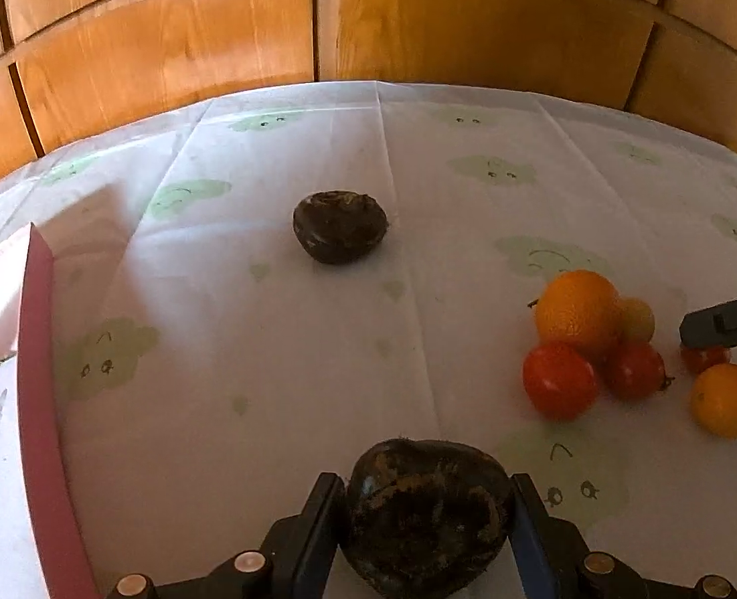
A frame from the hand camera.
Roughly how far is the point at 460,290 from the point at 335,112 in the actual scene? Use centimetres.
Best guess: 22.5 centimetres.
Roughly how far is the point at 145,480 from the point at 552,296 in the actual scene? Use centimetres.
Best guess: 17.0 centimetres.
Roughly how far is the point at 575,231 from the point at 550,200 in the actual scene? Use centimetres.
Best guess: 3.3 centimetres.
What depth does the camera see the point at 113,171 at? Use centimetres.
I'd estimate 28.8 centimetres.
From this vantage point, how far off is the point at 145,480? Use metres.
About 0.123 metres from the camera.
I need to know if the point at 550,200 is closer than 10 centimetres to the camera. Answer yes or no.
no
